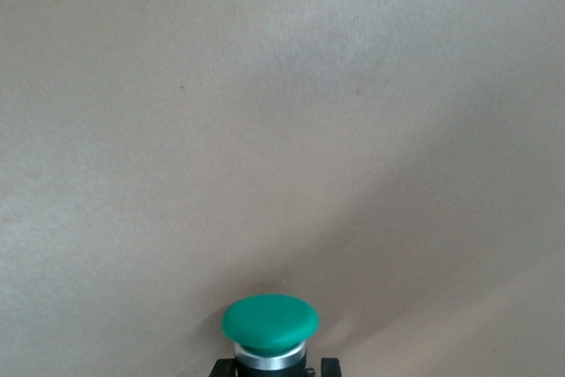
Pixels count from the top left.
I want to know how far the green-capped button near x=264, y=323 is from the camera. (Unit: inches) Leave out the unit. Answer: 5.7
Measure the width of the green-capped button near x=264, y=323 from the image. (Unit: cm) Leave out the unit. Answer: 3.7
